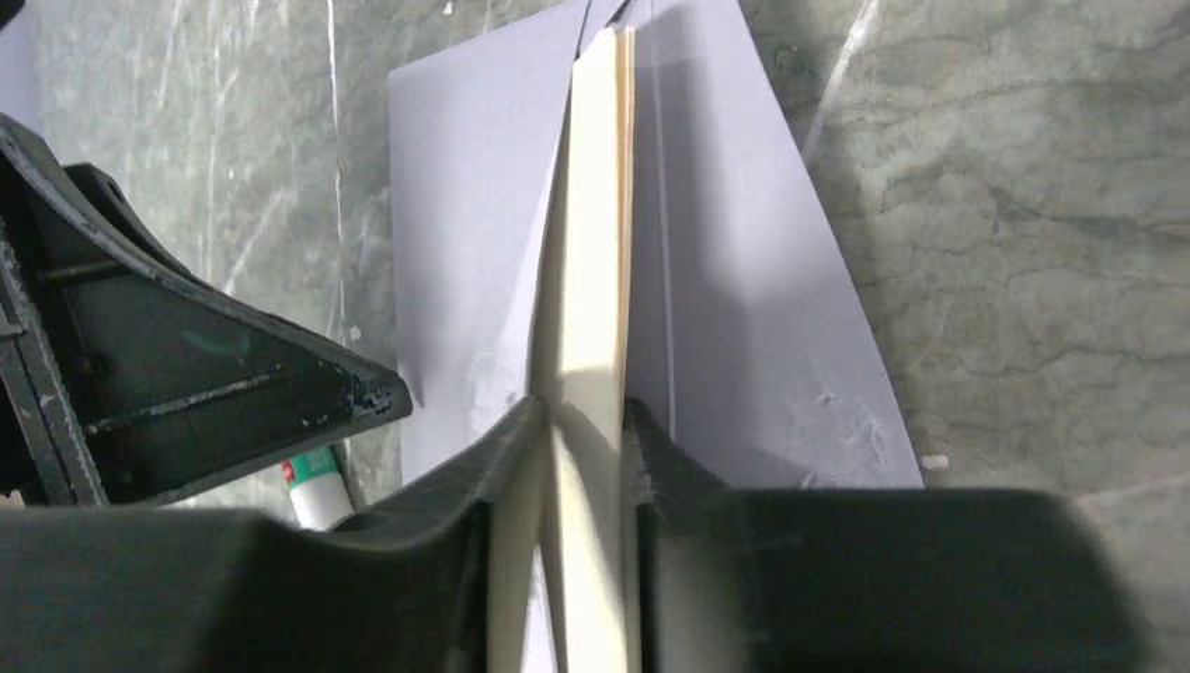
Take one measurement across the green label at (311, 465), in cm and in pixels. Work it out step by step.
True size: about 1.9 cm
Opposite edges: (286, 475), (333, 458)
Size in the image = sqrt((333 - 286)^2 + (475 - 458)^2) = 50 px
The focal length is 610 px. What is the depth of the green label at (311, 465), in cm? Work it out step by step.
Depth = focal length * true size / size in the image = 610 * 1.9 / 50 = 23.2 cm
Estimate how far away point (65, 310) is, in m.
0.149
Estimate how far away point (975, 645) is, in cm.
2.9
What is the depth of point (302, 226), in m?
0.254
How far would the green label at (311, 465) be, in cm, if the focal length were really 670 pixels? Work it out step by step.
Depth = focal length * true size / size in the image = 670 * 1.9 / 50 = 25.5 cm
